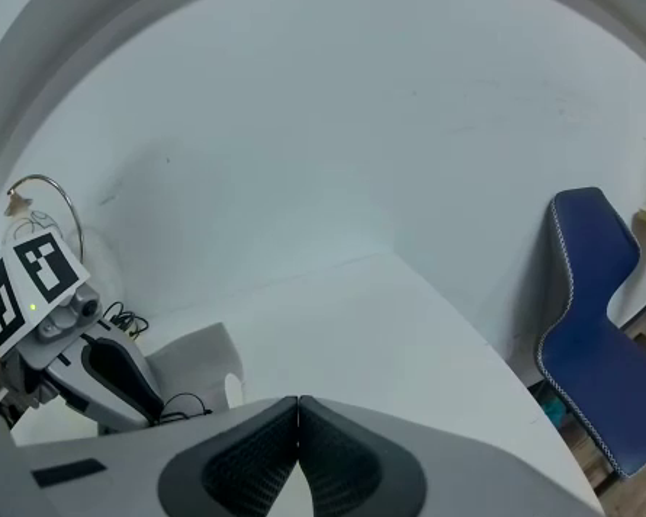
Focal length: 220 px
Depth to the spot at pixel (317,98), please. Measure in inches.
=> 13 inches
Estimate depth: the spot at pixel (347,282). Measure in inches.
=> 13 inches
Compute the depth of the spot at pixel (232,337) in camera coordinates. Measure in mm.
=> 274 millimeters
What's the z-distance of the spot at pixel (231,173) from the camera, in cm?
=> 35 centimeters
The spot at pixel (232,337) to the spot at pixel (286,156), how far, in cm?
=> 29 centimeters
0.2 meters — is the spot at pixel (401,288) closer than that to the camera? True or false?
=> False
